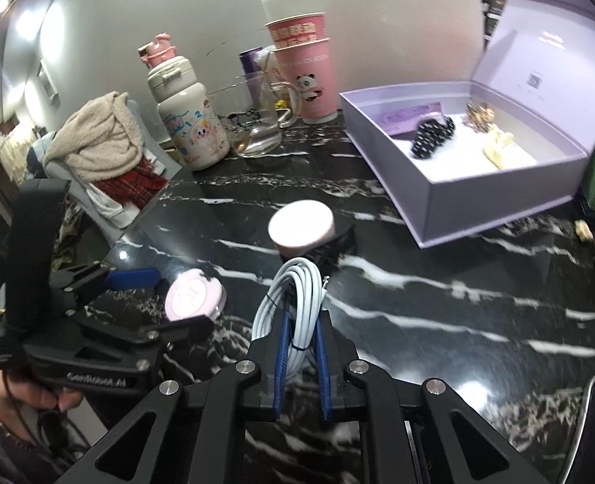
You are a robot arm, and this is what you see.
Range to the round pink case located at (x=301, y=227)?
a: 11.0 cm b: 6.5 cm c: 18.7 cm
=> c: 18.7 cm
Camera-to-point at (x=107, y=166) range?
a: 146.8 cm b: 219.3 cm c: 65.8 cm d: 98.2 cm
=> c: 65.8 cm
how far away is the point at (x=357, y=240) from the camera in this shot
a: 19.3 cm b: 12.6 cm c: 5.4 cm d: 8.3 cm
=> a: 19.3 cm
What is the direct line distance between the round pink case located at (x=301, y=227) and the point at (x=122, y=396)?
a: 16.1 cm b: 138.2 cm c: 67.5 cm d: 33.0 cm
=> a: 16.1 cm
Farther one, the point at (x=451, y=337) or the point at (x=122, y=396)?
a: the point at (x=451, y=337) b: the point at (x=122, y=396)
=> a: the point at (x=451, y=337)
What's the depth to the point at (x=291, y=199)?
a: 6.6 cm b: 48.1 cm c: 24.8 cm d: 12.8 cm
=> c: 24.8 cm
